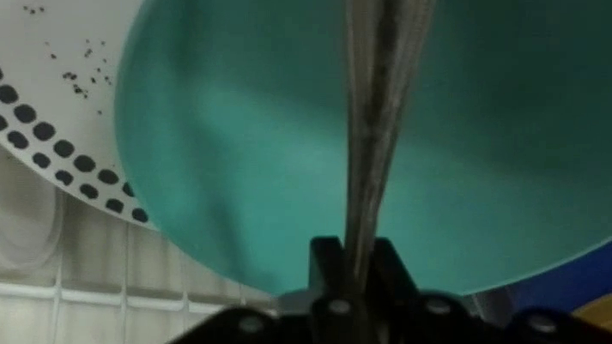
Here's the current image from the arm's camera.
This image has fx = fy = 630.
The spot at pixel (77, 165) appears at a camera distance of 25.1 cm.
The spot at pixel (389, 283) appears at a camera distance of 14.3 cm.
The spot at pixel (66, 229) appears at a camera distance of 34.6 cm.
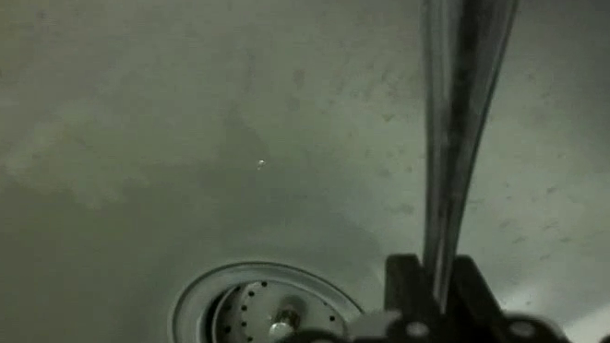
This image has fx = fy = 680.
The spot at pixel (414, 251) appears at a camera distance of 29.1 cm.
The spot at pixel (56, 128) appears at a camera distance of 30.1 cm.
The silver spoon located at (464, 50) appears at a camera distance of 14.1 cm.
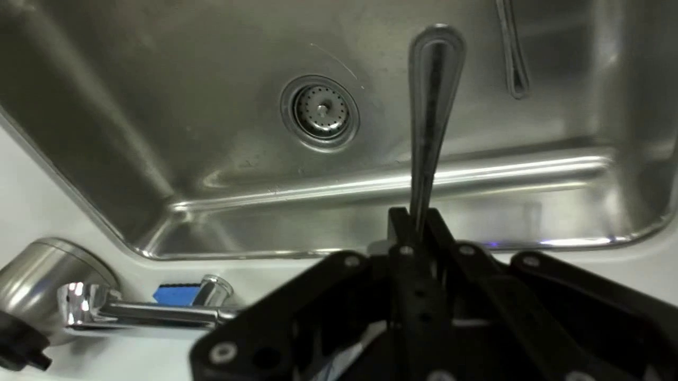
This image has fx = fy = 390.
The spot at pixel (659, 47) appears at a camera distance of 31.1 cm.
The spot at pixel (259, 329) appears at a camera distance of 9.1 cm.
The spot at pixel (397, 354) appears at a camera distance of 8.5 cm.
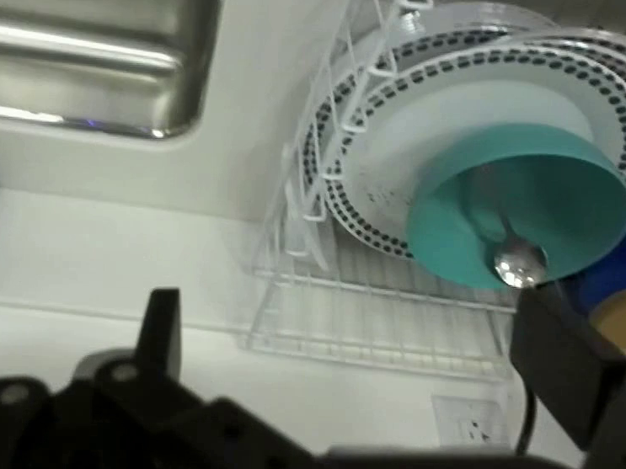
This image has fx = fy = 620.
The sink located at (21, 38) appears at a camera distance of 66.0 cm.
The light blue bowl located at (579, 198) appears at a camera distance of 56.0 cm.
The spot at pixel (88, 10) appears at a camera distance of 66.0 cm.
